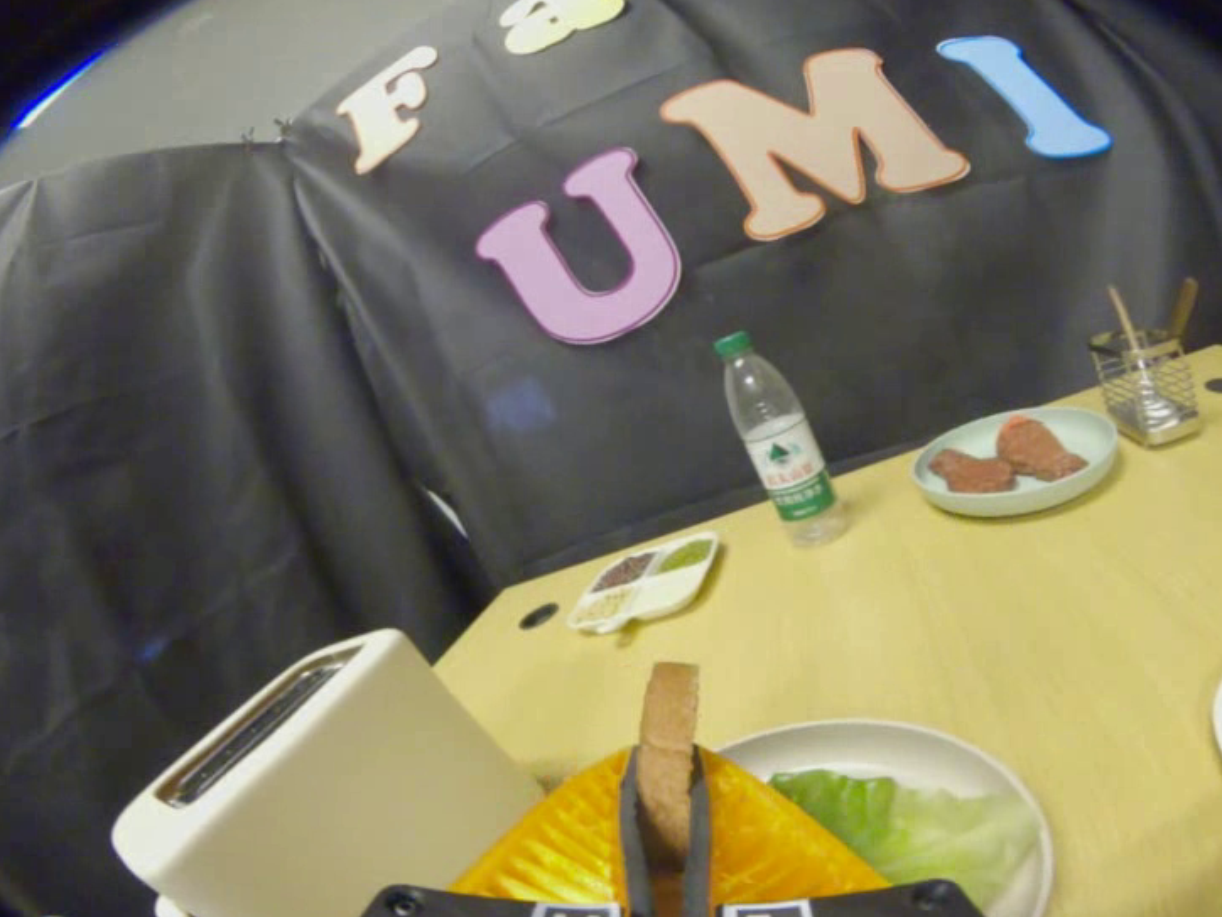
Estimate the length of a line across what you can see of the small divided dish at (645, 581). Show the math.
Real size ≈ 16.5 cm
Edge pixels: (575, 611), (716, 560)
Size in pixels = √((716 - 575)² + (611 - 560)²) = 150 px
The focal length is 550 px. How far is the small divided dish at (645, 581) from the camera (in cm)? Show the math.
Distance from the camera = focal length · real size / size in pixels = 550 · 16.5 / 150 = 60.5 cm
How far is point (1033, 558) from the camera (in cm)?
36.0
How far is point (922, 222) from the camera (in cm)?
62.0
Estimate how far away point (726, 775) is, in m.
0.121
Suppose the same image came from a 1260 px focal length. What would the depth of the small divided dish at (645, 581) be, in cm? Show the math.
Distance from the camera = focal length · real size / size in pixels = 1260 · 16.5 / 150 = 138.6 cm
